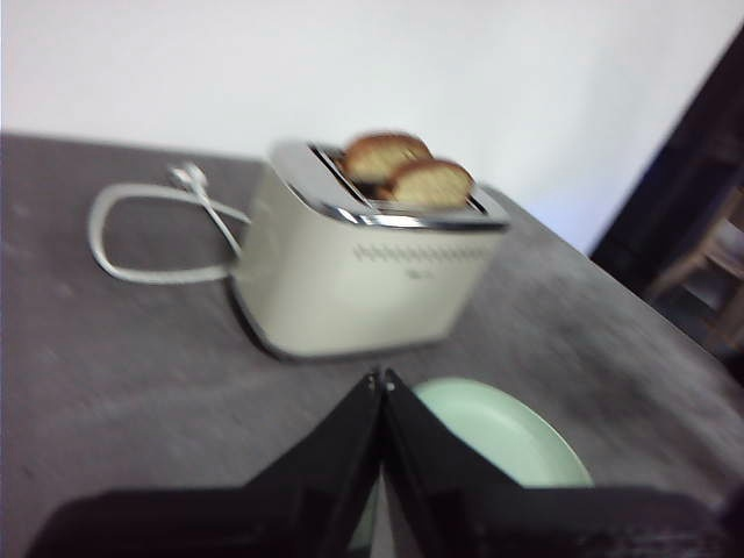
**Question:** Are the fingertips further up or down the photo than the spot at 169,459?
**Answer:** Up.

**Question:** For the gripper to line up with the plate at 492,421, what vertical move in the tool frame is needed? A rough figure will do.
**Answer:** 26 centimetres down.

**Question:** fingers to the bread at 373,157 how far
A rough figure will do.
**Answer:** 39 centimetres.

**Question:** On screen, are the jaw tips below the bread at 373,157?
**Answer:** Yes.

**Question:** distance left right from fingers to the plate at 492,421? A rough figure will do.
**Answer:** 12 centimetres right.

